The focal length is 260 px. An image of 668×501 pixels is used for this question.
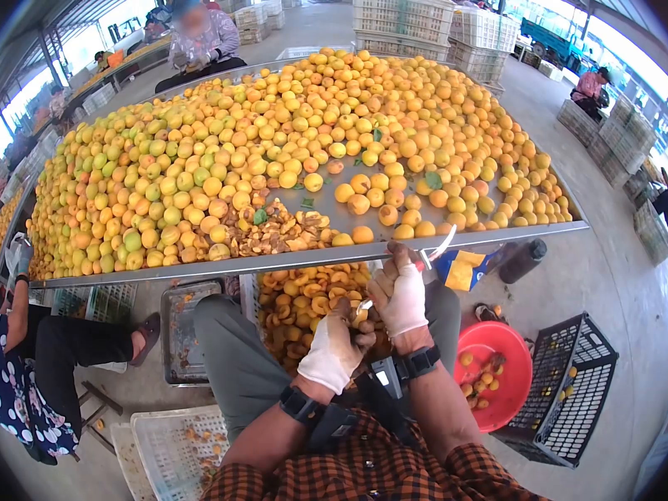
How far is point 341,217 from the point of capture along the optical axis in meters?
0.61

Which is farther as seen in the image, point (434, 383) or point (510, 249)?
point (510, 249)

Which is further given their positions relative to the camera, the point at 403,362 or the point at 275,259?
the point at 275,259

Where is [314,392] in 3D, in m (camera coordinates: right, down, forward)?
(-0.024, 0.177, 0.283)

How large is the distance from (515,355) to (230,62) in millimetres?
2033

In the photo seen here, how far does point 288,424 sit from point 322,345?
0.372 feet

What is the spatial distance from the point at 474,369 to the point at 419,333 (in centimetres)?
67.4

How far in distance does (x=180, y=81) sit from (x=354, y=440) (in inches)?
79.58

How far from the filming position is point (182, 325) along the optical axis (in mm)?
836

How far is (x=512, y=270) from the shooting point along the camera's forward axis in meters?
0.86

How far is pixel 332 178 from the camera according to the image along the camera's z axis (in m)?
0.63

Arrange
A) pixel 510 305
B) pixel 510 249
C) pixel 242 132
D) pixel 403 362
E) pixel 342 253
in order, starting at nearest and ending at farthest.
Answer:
pixel 403 362, pixel 342 253, pixel 242 132, pixel 510 249, pixel 510 305

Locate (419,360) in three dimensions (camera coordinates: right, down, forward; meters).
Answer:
(0.113, 0.145, 0.303)

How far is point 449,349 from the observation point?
424mm

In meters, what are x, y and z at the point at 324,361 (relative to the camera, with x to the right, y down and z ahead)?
(-0.011, 0.137, 0.295)

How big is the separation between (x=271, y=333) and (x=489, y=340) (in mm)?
750

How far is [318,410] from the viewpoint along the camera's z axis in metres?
0.27

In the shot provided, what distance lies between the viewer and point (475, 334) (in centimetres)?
78.0

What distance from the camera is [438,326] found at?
0.43 meters

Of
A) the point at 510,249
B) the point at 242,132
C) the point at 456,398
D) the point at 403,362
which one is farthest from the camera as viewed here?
the point at 510,249

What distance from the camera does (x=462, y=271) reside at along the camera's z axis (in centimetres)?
84.0

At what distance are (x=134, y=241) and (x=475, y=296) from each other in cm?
111.8

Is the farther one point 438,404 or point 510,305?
point 510,305
